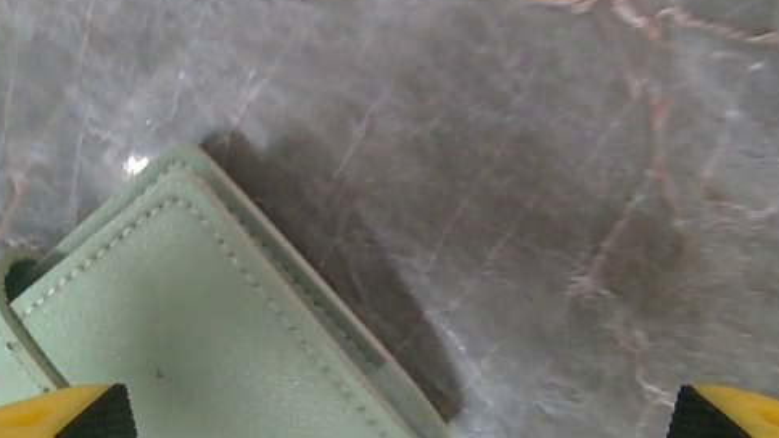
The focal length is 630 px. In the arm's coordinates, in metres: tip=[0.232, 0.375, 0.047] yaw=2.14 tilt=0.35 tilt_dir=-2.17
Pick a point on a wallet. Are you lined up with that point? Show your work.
Wallet: at (285, 430)
Where the gripper would land: (422, 335)
Offset right in the picture ≈ -0.021 m
Offset up in the picture ≈ -0.010 m
Picture right, in the arm's axes = (cos(yaw), sin(yaw)) = (cos(2.14), sin(2.14)) = (-0.539, 0.842)
Picture up, in the arm's axes = (-sin(yaw), cos(yaw)) = (-0.842, -0.539)
Move = offset right · picture right + offset up · picture up = -0.021 · (-0.539, 0.842) + (-0.010) · (-0.842, -0.539) = (0.020, -0.012) m
Goal = tip + move = (0.232, 0.375) + (0.020, -0.012) = (0.252, 0.363) m
Distance to move = √(0.020² + (-0.012)²) = 0.023 m
Lined up (within 0.02 m)? 0.023 ≥ 0.02, so no
